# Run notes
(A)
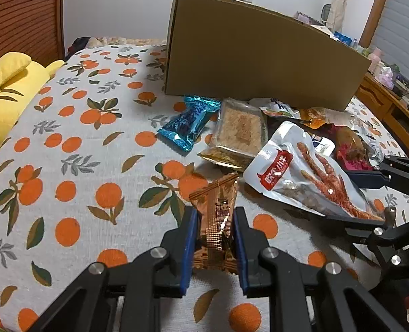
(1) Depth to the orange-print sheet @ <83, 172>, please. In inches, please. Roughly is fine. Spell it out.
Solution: Six inches.
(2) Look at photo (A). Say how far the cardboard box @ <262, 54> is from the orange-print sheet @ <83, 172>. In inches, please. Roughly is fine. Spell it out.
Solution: Nine inches.
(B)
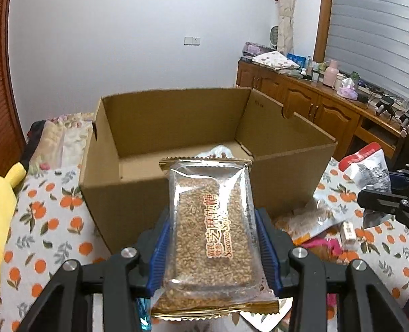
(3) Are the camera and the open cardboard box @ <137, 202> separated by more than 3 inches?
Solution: Yes.
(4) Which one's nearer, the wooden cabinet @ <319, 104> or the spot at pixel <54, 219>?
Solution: The spot at pixel <54, 219>.
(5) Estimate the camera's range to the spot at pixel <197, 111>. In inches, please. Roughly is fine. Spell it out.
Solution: Sixteen inches.
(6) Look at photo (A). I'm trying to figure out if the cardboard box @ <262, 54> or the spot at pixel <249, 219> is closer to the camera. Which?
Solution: The spot at pixel <249, 219>.
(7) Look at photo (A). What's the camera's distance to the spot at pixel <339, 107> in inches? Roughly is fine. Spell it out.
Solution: Eleven inches.
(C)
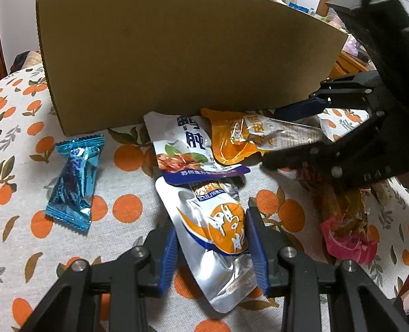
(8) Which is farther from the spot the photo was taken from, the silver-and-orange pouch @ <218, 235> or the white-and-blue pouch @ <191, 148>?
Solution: The white-and-blue pouch.
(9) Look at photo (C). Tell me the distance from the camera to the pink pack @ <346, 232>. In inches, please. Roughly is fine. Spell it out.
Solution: Five inches.
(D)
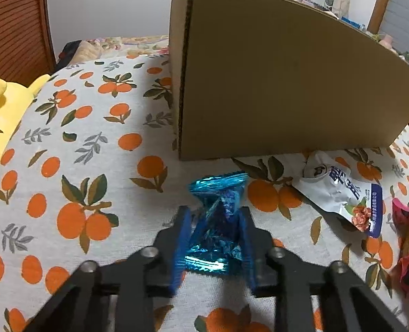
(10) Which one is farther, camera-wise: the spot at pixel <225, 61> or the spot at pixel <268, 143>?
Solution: The spot at pixel <268, 143>.
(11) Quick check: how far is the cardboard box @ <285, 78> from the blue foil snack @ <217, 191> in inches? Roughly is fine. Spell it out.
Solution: Three inches.
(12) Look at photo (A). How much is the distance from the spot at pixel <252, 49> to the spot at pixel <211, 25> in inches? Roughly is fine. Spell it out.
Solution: Two inches.
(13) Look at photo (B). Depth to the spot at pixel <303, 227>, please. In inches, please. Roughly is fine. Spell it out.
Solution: Ten inches.
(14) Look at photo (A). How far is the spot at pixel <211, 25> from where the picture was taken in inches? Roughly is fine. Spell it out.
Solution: Seven inches.
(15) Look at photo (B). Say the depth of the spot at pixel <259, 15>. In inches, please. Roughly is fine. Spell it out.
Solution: Seventy-four inches.
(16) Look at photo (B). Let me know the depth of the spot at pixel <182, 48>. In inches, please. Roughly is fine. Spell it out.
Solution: Seventy-two inches.
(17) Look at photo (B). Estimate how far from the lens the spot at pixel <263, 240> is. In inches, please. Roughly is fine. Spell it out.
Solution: Four inches.
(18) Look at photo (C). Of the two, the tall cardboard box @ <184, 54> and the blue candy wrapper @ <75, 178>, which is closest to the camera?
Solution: The blue candy wrapper.
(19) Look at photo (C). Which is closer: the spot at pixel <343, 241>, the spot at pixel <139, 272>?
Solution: The spot at pixel <139, 272>.
